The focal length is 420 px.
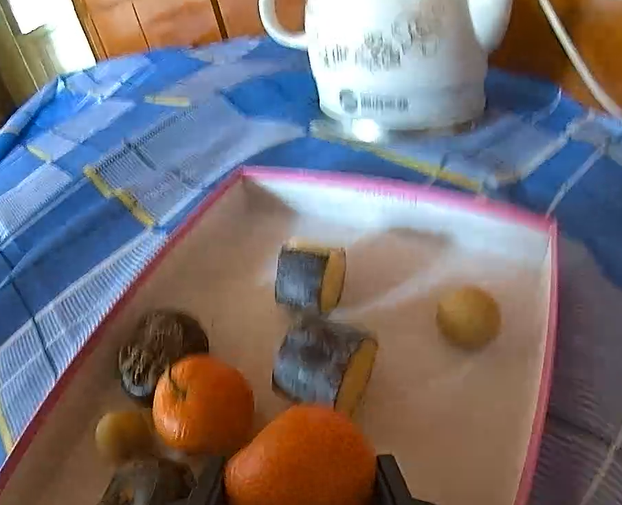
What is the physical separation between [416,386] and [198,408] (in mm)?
88

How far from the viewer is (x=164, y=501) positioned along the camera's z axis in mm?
112

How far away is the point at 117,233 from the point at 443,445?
26.3cm

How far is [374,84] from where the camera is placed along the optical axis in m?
0.302

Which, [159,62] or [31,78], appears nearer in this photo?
[159,62]

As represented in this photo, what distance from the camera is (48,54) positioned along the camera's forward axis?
3273mm

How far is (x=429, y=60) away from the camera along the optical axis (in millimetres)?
279

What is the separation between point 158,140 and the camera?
0.385 metres

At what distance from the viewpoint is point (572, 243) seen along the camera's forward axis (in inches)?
8.25

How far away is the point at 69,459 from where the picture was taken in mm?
156

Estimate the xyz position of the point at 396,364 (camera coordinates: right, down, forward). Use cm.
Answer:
(3.7, 4.7, 17.3)

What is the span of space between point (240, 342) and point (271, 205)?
0.327ft

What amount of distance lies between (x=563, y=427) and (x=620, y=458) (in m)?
0.032

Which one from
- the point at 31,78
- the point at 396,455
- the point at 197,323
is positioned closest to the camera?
the point at 396,455

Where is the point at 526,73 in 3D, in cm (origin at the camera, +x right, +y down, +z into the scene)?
(23.2, -21.2, 39.3)

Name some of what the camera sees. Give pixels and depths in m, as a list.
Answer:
- tangerine (203, 403): 0.135 m
- orange (302, 479): 0.083 m

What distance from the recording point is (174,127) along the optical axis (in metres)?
0.395
